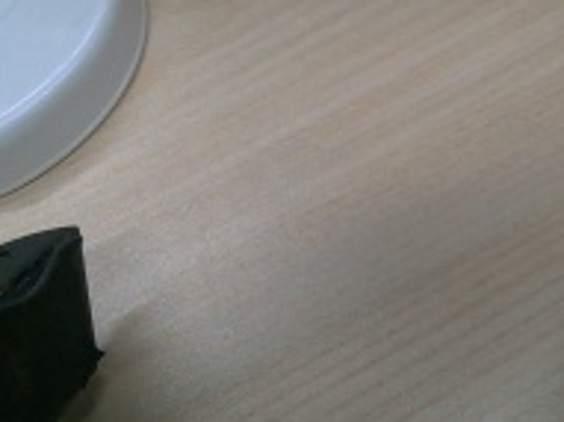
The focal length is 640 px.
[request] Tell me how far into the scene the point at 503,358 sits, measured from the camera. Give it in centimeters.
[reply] 9.7 cm
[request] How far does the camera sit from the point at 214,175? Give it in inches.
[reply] 4.5 in
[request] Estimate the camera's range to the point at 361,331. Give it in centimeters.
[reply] 10.1 cm
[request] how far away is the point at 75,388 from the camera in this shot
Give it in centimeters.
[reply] 8.7 cm
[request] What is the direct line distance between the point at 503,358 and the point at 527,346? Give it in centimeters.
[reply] 0.4 cm
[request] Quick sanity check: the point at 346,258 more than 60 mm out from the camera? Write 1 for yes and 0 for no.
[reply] 1
